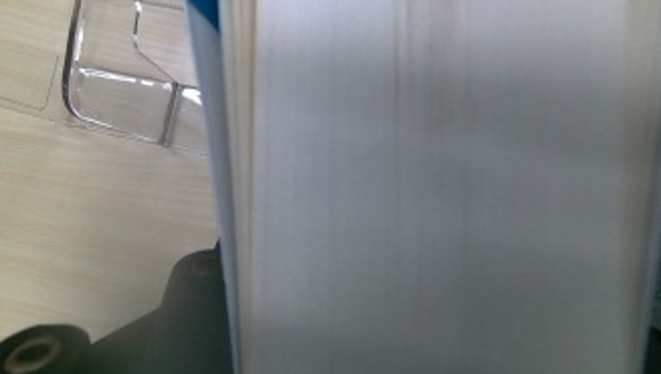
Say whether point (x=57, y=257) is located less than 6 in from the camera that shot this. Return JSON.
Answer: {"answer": false}
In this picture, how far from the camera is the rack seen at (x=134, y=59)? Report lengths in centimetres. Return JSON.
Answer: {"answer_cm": 31.0}
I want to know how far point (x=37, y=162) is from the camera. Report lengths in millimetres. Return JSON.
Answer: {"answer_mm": 311}
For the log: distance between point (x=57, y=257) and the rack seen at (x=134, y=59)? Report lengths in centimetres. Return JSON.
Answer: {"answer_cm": 15.3}
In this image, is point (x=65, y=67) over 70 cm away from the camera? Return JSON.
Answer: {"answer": false}
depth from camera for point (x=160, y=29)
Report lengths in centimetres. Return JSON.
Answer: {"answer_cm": 31.0}
